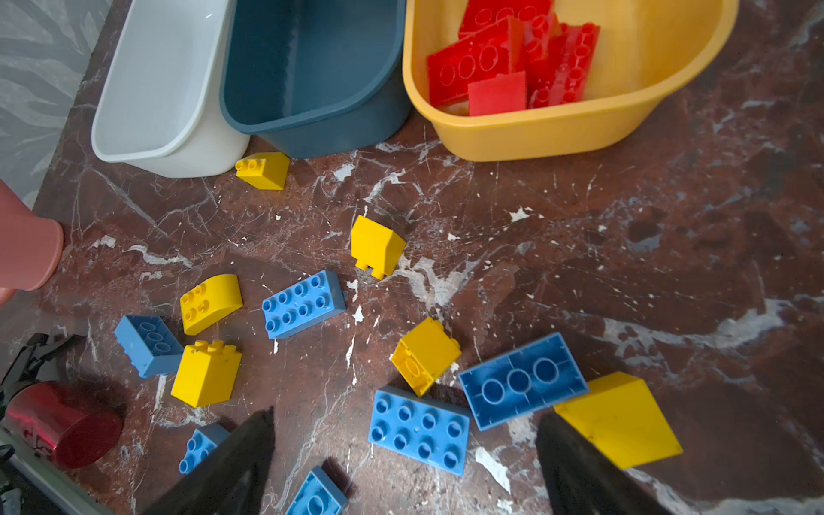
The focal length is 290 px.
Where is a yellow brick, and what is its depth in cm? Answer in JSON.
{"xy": [616, 415], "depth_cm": 14.5}
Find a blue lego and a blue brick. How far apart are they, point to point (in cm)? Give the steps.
Blue lego: at (310, 301), depth ≈ 23.1 cm
Blue brick: at (533, 378), depth ≈ 17.3 cm
Offset in the image plane ≈ 15.5 cm
Depth offset = 23.1 - 17.3 = 5.8 cm
Distance = sqrt(offset in the image plane^2 + depth offset^2) = sqrt(15.5^2 + 5.8^2) = 16.5 cm
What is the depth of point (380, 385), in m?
0.218
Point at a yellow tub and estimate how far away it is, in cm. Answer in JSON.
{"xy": [662, 40], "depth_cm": 18.1}
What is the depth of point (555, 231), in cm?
20.0
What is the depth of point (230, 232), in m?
0.301
